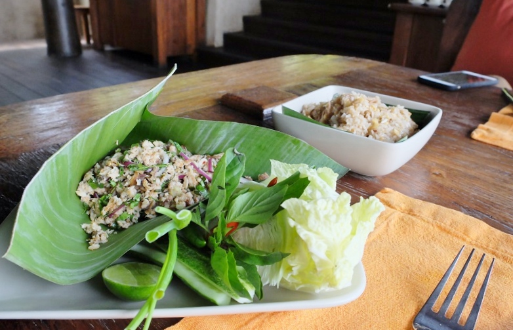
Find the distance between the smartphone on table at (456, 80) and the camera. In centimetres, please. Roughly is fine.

83 centimetres.

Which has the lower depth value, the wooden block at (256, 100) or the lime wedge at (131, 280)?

The lime wedge.

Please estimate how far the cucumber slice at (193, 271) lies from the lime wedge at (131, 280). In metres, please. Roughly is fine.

0.04 metres.

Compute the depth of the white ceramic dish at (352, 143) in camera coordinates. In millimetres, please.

531 millimetres.

